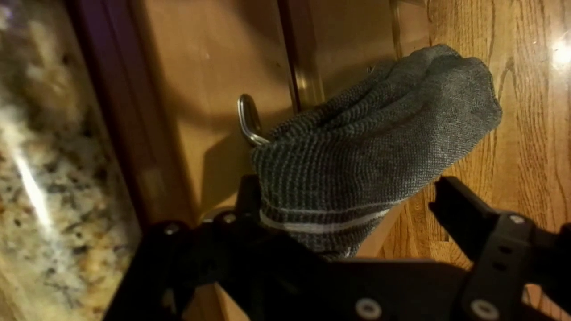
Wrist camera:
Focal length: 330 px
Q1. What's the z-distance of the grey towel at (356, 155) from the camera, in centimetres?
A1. 20.9 cm

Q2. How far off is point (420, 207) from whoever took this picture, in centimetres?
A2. 103.6 cm

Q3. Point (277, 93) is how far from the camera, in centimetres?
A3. 23.3 cm

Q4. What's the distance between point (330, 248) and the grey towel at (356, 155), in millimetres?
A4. 61 mm

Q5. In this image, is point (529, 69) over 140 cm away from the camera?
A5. no

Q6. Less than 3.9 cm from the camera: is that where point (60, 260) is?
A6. no

